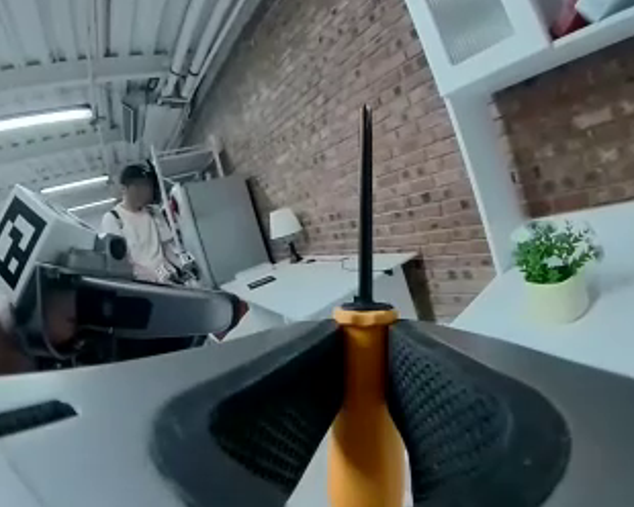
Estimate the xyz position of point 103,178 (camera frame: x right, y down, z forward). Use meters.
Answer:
(-3.655, -1.069, 4.747)

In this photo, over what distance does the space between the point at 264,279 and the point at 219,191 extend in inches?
39.50

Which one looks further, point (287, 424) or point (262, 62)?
point (262, 62)

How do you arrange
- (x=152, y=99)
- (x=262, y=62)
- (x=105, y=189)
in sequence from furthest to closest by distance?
(x=105, y=189), (x=152, y=99), (x=262, y=62)

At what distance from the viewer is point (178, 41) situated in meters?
1.903

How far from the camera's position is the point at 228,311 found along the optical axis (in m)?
0.207

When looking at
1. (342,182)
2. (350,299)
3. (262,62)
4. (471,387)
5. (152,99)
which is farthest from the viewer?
(152,99)

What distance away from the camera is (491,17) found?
488mm

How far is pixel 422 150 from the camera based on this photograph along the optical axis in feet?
3.768

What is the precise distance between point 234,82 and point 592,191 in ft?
8.533

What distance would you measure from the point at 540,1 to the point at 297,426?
1.025 meters

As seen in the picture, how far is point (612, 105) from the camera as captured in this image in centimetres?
54.4

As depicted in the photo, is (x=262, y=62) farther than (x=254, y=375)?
Yes

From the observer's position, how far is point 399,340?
0.344 feet

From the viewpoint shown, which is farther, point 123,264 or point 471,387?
point 123,264

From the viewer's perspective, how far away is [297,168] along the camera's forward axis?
1.955m

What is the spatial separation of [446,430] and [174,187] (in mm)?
2643

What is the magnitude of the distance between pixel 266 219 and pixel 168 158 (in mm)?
1185

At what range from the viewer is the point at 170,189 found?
2729 mm

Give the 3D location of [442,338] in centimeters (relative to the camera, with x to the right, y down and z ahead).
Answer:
(4.0, 2.9, 9.7)

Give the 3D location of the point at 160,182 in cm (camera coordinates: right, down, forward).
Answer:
(-143.1, -57.9, 266.8)

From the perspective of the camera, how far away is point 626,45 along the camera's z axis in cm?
43.8

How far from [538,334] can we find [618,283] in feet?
0.703
